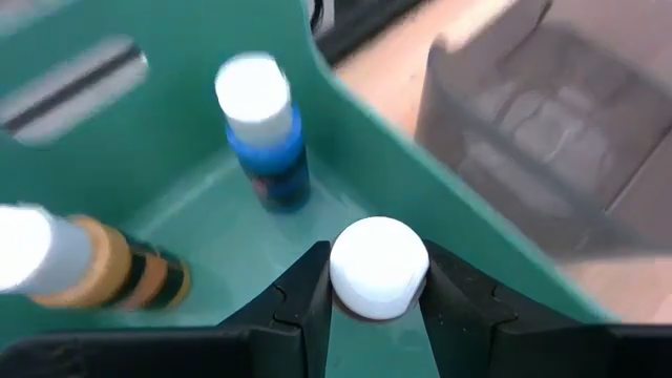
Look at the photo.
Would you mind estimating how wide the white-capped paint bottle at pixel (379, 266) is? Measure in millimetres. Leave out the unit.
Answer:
26
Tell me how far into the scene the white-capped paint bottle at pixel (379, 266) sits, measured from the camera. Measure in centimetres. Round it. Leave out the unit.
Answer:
9
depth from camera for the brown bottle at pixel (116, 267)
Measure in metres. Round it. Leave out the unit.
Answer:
0.13
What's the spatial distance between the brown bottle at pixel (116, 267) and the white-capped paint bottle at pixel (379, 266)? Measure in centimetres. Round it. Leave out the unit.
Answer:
11
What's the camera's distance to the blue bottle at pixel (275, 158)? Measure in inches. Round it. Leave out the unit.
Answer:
6
